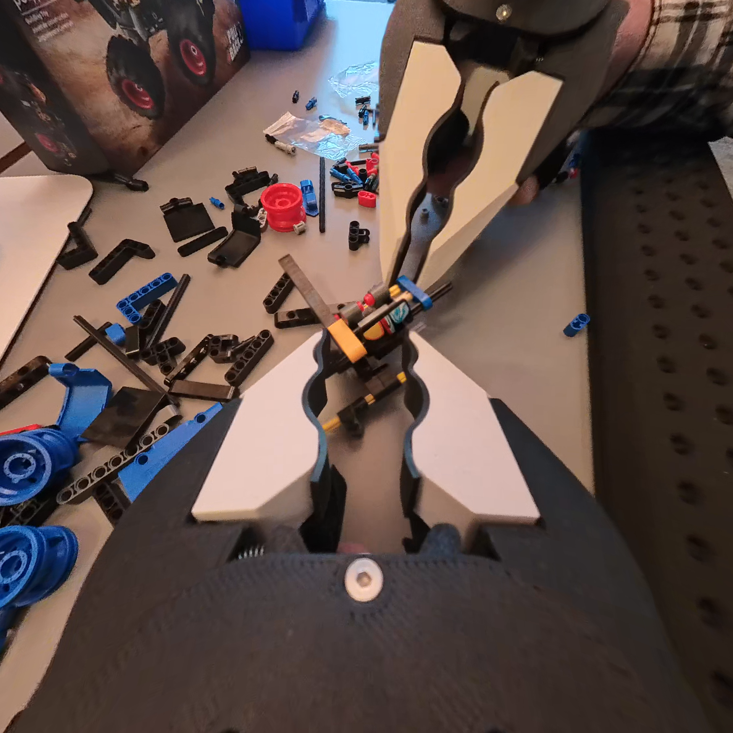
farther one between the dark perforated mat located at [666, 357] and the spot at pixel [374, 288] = The dark perforated mat located at [666, 357]
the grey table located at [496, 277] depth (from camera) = 21.7 centimetres
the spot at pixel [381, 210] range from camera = 14.7 centimetres
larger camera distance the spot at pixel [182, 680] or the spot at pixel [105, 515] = The spot at pixel [105, 515]
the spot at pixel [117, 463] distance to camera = 15.7 centimetres
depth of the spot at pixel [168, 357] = 18.1 centimetres
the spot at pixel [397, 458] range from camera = 16.1 centimetres
